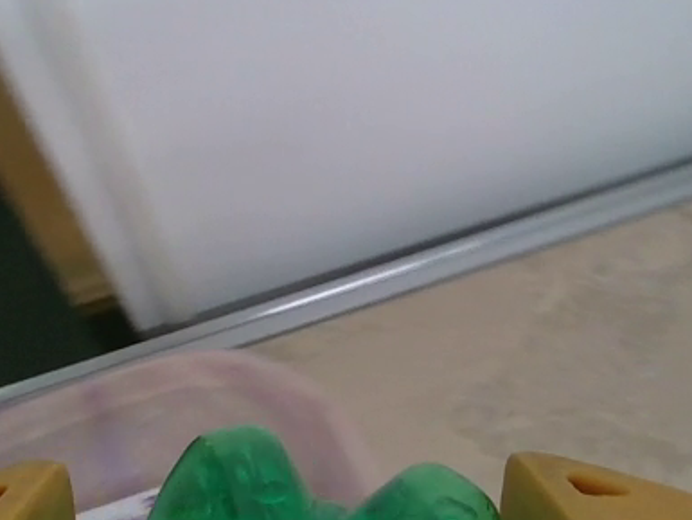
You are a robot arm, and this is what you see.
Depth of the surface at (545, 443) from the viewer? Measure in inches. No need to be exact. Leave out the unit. 24
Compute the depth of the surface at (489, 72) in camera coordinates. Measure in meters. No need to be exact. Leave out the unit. 0.67
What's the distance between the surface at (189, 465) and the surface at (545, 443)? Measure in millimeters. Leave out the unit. 554
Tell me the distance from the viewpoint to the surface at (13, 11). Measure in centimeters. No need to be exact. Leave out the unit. 48
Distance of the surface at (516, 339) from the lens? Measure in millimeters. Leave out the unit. 668
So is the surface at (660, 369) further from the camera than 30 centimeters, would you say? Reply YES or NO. YES
